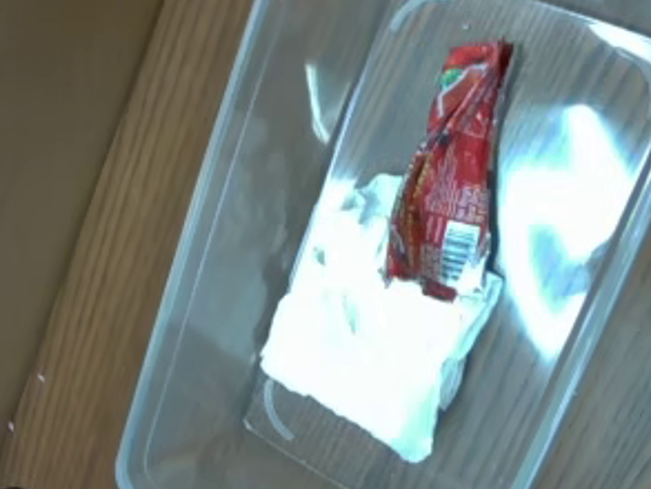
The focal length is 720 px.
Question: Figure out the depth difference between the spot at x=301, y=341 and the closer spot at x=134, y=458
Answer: 5.8cm

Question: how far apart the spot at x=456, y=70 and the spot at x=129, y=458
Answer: 25.7cm

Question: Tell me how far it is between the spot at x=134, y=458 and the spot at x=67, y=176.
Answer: 19.7cm

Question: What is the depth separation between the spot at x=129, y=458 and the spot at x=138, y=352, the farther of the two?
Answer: 12.5cm

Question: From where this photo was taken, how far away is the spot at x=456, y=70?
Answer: 37.0cm

